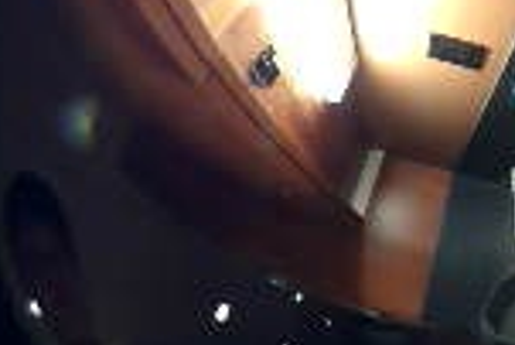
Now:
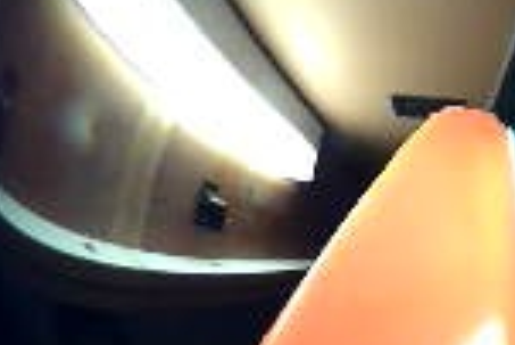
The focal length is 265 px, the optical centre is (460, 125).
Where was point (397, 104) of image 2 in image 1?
[432, 42]
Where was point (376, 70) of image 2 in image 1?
[425, 8]
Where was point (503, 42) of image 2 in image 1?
out of view
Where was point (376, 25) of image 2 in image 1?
out of view
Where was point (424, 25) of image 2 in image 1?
out of view
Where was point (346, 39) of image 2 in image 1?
out of view
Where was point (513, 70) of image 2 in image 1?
out of view
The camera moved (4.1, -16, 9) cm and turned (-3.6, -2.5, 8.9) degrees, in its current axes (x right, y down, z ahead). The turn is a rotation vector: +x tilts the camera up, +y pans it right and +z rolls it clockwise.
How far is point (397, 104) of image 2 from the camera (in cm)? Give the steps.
Same point in image 1: (432, 42)
Lens distortion: small
Without the rotation = (432, 42) rotated by (3.6, 2.5, -8.9) degrees = (429, 28)
Disparity in y = 28 - 104 = -76 px
Pixels from centre = 28 - 125 = -97 px
Depth = (focal length · move down - pixels from centre · move ahead) / disparity = (265 · (-16) - (-97) · 9) / (-76) = (-4240 - (-873)) / (-76) = -3367 / (-76) = 44.3 cm
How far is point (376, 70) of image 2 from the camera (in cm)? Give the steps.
Same point in image 1: (425, 8)
Lens distortion: too large to triangulate
Estimated depth ≈ 37.7 cm
